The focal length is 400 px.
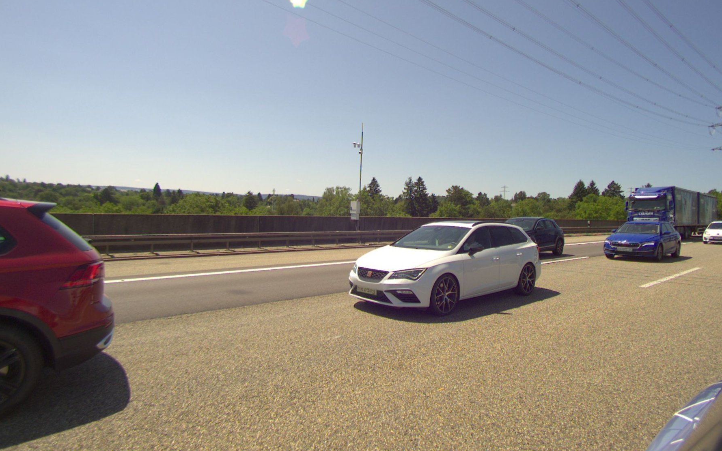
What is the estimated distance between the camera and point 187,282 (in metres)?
8.80

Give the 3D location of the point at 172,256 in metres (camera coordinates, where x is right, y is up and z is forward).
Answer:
(-6.36, -0.99, 13.63)

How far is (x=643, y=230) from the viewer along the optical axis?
1536 centimetres

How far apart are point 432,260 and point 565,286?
439 cm

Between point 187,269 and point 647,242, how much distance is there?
50.9 ft

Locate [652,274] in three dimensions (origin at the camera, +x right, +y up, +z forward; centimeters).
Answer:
(776, -127, 1071)

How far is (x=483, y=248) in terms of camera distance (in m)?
6.62

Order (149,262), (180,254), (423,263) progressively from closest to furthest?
1. (423,263)
2. (149,262)
3. (180,254)

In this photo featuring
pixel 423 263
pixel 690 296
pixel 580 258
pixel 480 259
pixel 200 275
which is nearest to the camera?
pixel 423 263

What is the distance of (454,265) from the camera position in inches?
248

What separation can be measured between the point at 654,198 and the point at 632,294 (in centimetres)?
2659

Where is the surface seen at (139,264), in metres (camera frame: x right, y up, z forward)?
(-6.60, -1.10, 12.08)

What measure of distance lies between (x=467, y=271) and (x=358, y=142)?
14807 mm

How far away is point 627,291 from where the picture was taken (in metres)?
8.36

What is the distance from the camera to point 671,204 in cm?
2832

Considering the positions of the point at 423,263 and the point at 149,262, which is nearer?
the point at 423,263

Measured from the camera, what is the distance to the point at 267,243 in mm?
17759

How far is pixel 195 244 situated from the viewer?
15.8 meters

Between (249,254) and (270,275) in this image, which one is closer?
(270,275)

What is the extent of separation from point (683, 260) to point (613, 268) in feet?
16.8

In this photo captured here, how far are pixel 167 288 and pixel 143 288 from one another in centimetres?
51

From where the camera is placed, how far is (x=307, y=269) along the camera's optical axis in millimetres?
11200

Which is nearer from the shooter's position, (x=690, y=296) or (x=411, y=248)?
(x=411, y=248)
